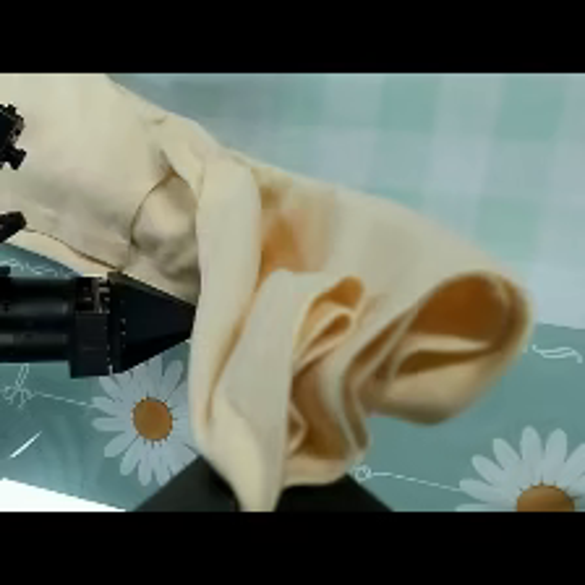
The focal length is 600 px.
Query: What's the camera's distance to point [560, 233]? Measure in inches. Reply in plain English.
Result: Maybe 16.2 inches.
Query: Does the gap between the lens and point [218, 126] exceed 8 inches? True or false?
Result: true
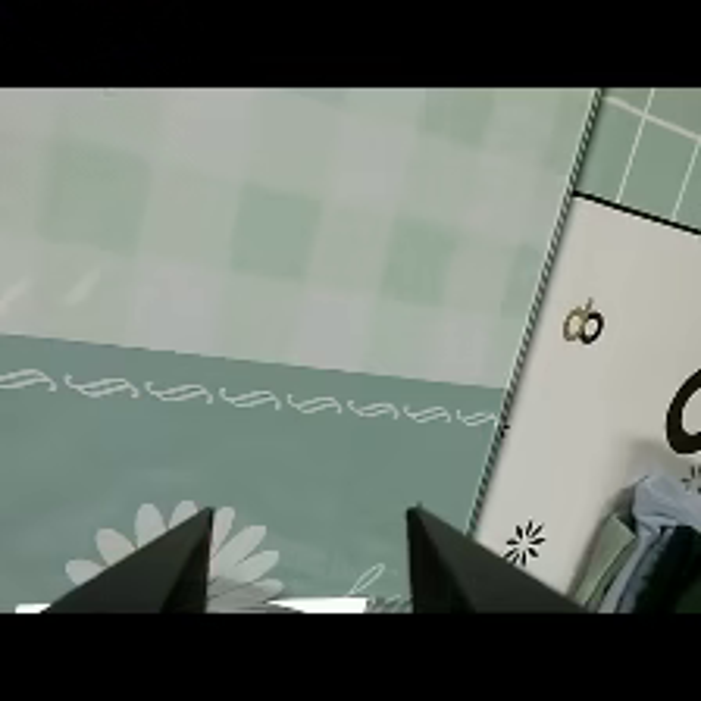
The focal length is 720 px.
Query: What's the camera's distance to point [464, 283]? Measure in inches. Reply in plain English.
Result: Maybe 16.1 inches.
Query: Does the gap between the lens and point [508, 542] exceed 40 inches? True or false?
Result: false
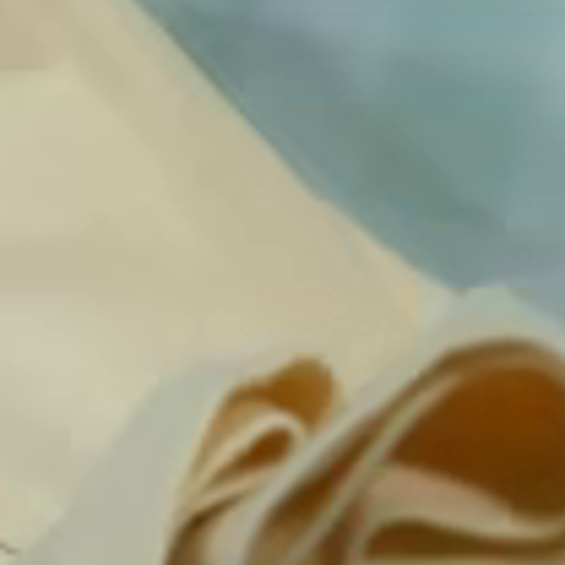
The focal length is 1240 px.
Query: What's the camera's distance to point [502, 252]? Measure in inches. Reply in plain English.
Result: Maybe 14.5 inches.
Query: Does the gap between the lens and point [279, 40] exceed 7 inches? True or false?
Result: true
